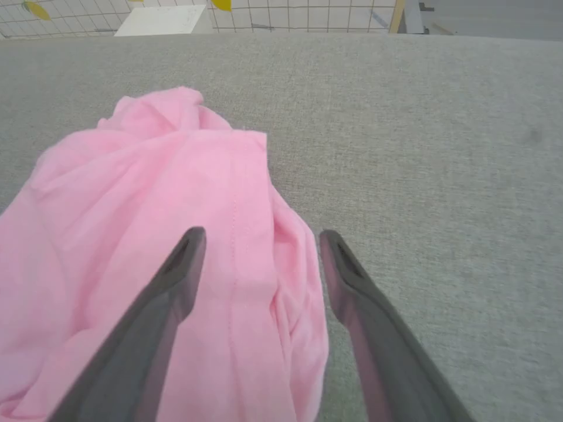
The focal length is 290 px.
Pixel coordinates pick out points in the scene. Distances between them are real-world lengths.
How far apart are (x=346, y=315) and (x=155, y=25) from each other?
85.9 centimetres

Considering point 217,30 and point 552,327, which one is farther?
point 217,30

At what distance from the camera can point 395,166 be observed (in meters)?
0.182

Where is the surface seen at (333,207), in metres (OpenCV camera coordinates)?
(0.030, -0.002, 0.170)

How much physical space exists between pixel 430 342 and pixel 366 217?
67 mm

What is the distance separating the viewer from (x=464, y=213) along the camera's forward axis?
0.165 metres

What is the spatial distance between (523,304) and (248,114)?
191 millimetres

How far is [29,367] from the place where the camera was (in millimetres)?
133

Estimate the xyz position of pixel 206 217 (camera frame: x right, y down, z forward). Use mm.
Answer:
(-34, 3, 130)

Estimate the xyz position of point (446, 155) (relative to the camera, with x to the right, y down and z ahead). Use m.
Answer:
(0.100, -0.034, 0.184)

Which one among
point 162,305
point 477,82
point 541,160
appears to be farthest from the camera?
point 477,82

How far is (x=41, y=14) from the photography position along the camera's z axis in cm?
78.4

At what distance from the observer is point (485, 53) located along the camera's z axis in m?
0.239

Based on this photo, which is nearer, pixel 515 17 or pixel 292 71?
pixel 292 71

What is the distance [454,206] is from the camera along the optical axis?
167 mm

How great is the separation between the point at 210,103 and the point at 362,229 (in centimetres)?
14.8

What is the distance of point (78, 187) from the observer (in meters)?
0.140

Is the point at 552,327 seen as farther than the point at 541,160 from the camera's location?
No

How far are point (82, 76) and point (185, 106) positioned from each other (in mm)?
176

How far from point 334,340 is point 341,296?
2.56 inches

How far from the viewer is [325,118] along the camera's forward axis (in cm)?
20.6

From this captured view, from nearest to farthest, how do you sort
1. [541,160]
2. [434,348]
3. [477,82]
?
1. [434,348]
2. [541,160]
3. [477,82]

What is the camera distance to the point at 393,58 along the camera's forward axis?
0.785ft
